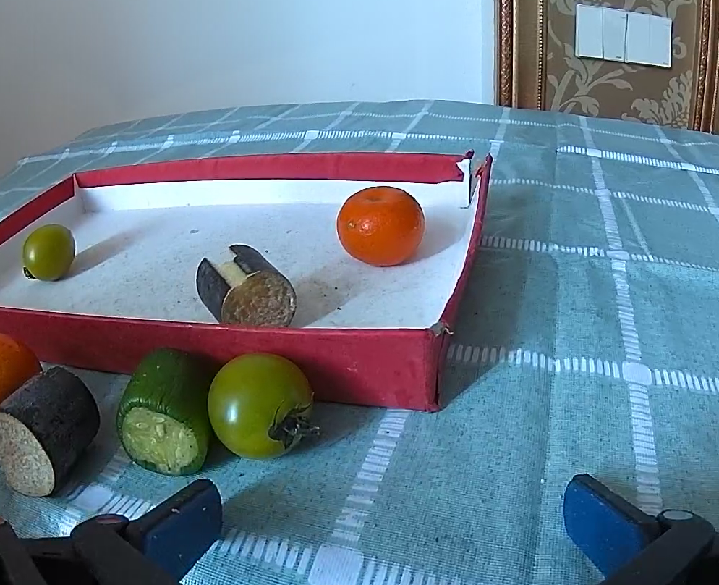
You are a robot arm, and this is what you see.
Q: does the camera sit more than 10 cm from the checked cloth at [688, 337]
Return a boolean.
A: true
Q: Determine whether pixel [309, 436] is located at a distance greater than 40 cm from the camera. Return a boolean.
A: false
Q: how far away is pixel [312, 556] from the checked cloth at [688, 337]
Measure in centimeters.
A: 18.2
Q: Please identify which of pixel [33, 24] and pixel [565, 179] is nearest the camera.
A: pixel [565, 179]
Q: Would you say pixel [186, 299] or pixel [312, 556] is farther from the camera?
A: pixel [186, 299]
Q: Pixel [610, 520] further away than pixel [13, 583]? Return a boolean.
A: true
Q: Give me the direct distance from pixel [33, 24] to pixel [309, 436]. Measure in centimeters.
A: 105.9
